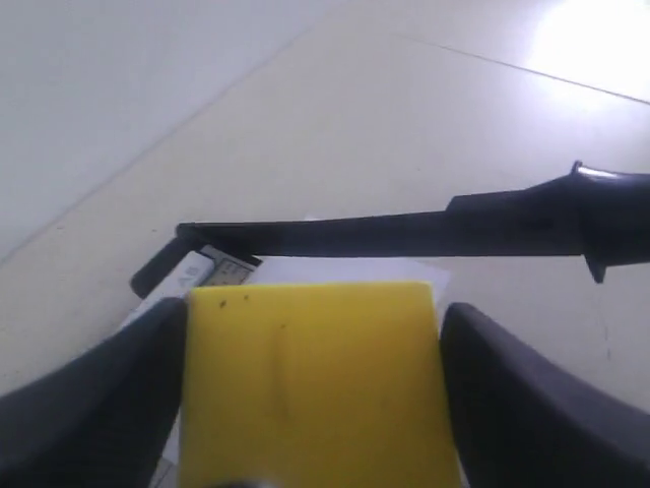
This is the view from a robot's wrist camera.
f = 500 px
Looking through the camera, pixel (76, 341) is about 32 cm away.
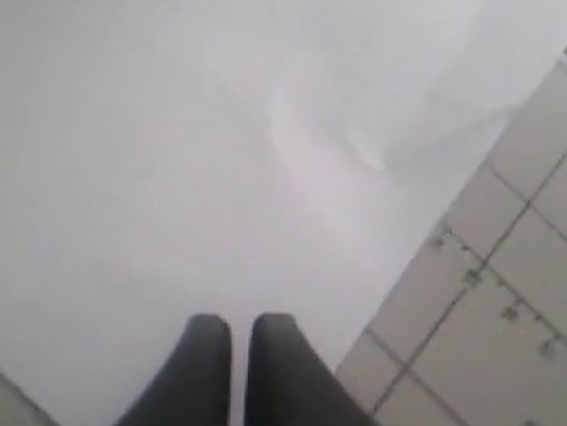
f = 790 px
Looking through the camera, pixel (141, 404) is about 9 cm away.
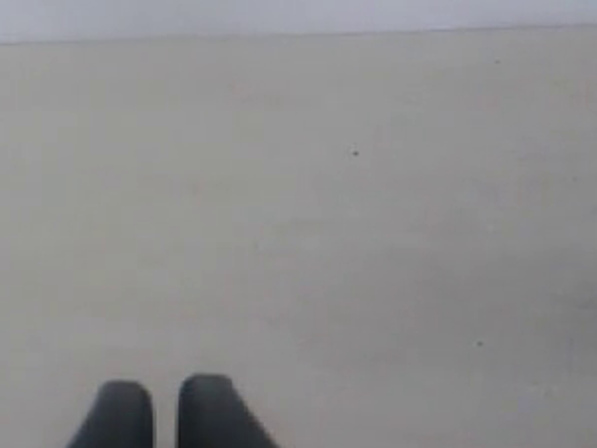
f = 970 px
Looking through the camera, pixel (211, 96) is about 61 cm away.
